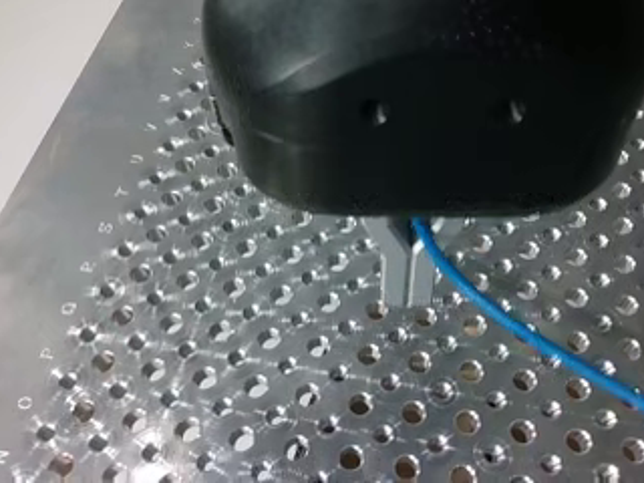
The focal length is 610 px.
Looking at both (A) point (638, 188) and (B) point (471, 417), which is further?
(A) point (638, 188)

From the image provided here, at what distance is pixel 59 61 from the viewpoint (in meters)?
0.357

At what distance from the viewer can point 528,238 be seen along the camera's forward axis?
0.862ft

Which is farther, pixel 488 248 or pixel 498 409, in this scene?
pixel 488 248

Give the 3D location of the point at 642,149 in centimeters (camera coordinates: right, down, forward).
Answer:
(15.3, -4.4, 28.5)

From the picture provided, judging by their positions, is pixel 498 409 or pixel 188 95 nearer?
pixel 498 409

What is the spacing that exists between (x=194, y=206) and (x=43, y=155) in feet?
0.261

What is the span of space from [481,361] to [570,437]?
4.2 centimetres

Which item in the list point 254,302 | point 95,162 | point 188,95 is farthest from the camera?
point 188,95

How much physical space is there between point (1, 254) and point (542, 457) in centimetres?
23.4

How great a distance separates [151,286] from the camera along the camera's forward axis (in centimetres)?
25.9

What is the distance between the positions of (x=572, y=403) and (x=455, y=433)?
0.046m

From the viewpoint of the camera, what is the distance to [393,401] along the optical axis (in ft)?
0.743

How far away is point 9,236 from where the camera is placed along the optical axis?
0.275 metres

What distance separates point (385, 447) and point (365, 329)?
0.155 ft

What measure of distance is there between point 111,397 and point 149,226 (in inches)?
3.03

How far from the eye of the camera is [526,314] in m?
0.243

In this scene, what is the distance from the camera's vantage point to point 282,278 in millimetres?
258

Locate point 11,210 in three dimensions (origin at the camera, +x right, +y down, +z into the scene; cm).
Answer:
(-13.7, -1.4, 28.3)

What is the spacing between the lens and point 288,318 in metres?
0.248

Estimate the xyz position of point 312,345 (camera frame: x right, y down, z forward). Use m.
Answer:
(-0.004, 0.041, 0.243)

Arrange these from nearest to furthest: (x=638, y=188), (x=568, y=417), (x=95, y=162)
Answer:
(x=568, y=417)
(x=638, y=188)
(x=95, y=162)

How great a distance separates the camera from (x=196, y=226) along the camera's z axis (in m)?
0.274
